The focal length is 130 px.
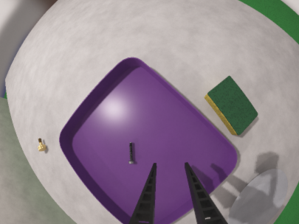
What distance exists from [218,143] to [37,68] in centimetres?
69.2

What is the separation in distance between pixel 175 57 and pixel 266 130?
0.27 metres

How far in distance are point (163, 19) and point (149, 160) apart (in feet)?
1.18

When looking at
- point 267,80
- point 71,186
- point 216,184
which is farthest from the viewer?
point 71,186

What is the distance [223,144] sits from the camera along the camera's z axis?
8.18 inches

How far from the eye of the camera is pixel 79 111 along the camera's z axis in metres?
0.25

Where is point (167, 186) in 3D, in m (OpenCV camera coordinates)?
(0.031, 0.148, 0.215)

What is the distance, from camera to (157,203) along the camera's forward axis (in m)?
0.21

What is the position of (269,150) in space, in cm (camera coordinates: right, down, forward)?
(26.9, 9.2, 18.2)

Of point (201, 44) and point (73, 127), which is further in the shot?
point (73, 127)

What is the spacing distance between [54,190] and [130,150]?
332mm

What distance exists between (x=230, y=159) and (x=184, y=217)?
0.538 feet

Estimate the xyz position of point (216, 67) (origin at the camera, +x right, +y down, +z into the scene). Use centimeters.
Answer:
(14.4, -9.8, 23.7)

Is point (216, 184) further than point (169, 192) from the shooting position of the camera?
No

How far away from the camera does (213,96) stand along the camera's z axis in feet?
0.65

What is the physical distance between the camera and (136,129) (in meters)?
0.24

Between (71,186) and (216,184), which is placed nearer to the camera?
(216,184)

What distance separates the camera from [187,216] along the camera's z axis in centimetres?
19.7

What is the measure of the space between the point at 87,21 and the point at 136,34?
25.5 cm

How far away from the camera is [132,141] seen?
9.52 inches

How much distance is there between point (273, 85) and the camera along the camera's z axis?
201mm

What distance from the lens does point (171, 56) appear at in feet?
0.85

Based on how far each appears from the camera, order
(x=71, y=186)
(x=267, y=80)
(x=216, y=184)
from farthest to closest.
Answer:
1. (x=71, y=186)
2. (x=267, y=80)
3. (x=216, y=184)
